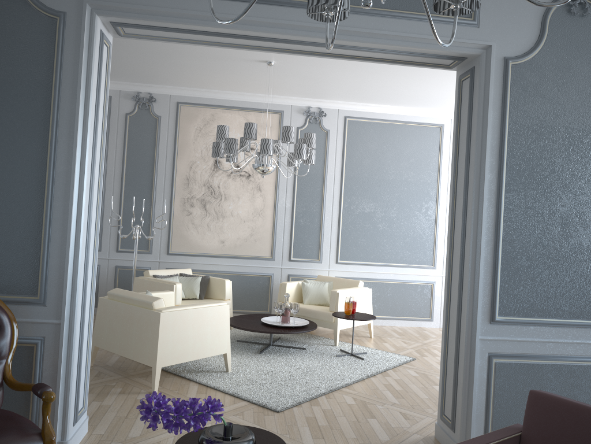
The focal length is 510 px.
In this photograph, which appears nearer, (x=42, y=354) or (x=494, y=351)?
(x=42, y=354)

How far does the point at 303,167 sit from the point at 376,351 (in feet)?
7.96

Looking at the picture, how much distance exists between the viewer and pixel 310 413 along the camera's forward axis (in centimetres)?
330

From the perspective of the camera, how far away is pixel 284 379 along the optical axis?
3.94 m

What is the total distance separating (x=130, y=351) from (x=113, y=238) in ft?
8.69

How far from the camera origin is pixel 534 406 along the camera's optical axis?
195 cm

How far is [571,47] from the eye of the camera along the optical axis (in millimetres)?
2822

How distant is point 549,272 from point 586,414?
3.66 ft

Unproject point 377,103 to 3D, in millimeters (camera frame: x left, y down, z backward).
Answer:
(-1008, -1347, -6319)

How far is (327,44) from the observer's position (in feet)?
4.51

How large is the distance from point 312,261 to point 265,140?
2.30m

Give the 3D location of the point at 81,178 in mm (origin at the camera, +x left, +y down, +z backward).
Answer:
(1062, -169, -2535)

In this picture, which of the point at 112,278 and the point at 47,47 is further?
the point at 112,278

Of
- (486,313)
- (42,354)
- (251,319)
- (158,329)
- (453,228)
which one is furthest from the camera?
(251,319)

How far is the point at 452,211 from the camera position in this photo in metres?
2.99

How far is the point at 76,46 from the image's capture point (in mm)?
2531

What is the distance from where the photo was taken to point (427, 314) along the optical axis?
648cm

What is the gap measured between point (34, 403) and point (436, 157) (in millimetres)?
5316

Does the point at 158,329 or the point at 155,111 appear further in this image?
the point at 155,111

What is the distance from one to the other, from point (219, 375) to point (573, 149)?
9.46ft

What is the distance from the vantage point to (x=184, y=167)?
617cm

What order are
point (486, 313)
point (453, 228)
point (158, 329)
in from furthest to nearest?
point (158, 329)
point (453, 228)
point (486, 313)

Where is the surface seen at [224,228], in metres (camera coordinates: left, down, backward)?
(0.86, 0.18, -6.21)
